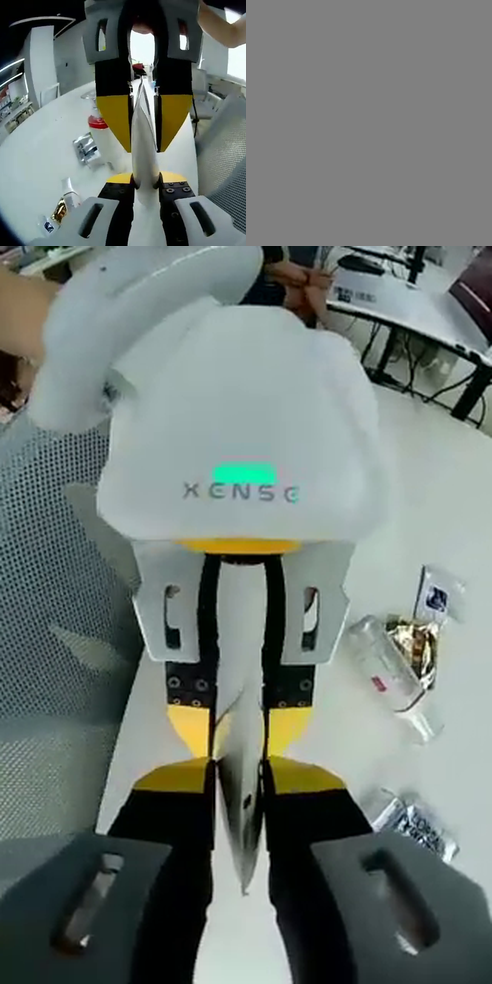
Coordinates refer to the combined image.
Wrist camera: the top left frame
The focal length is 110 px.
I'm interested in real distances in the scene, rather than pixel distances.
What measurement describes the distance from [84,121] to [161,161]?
0.33 m

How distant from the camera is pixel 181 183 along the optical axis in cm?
6.7

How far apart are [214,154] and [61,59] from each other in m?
3.51

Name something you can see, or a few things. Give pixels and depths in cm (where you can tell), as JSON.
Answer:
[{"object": "white table", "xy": [34, 154]}, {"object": "white squeeze tube", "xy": [141, 148], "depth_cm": 7.1}, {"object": "red collar", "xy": [98, 123], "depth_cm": 14.8}, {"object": "silver sachet", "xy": [84, 148], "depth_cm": 28.6}]

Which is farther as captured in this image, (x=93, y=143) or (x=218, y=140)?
(x=93, y=143)

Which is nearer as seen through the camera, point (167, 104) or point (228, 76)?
point (167, 104)

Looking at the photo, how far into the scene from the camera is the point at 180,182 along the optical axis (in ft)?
0.23

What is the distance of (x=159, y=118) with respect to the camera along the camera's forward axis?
0.212 feet

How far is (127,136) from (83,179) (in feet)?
0.66

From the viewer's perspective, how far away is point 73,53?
221.4cm

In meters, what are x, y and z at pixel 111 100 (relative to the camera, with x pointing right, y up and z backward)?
(-0.008, 0.013, -0.065)

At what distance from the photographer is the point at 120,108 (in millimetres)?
66

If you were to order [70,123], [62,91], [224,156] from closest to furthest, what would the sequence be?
[224,156], [70,123], [62,91]

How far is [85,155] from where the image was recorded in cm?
26.4

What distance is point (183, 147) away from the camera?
0.24 meters

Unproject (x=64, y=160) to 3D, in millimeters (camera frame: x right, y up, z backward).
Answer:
(-168, -100, -262)

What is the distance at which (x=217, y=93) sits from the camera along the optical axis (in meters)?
1.29

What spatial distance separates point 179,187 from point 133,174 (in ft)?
0.13
